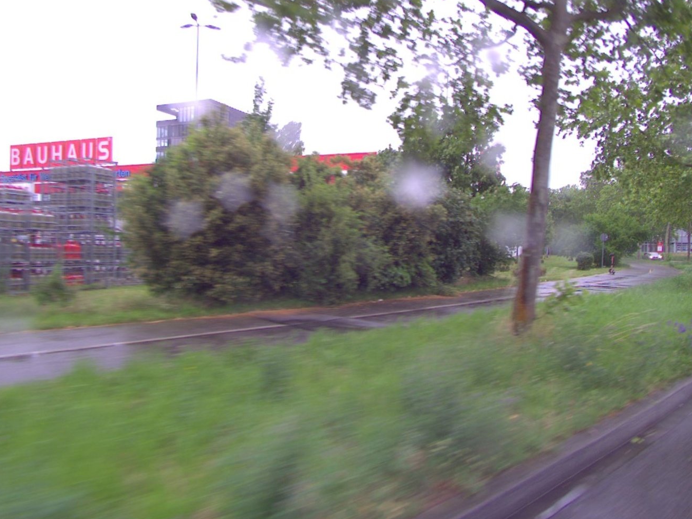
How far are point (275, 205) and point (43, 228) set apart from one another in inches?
308

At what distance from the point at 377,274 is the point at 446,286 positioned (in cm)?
375

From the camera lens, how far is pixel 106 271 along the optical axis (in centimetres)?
1749

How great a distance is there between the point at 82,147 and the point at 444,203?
52651 mm

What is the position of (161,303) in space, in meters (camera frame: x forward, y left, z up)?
(10.27, 3.65, -0.84)

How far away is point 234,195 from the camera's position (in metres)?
10.8

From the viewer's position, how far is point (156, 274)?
11258mm

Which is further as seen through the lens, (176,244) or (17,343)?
(176,244)

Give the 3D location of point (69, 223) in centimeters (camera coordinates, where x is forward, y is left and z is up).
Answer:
(1836, 986, 123)

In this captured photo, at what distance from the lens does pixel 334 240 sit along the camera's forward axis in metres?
13.2

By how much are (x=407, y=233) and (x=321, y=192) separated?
2778mm

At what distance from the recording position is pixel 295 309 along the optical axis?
11789mm

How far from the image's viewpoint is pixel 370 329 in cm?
787

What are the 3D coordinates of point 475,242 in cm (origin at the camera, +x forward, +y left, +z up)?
(1887, -461, 58)

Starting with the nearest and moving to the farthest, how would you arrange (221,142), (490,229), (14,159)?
(221,142)
(490,229)
(14,159)

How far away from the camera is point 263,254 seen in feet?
39.7

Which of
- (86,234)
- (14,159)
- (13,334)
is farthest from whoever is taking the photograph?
(14,159)

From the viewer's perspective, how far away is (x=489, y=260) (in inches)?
855

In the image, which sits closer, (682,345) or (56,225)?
(682,345)

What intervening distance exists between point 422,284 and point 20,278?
12.4 meters

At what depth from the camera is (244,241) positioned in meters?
11.4

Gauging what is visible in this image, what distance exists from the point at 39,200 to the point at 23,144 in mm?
51825

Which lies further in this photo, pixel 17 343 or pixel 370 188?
pixel 370 188
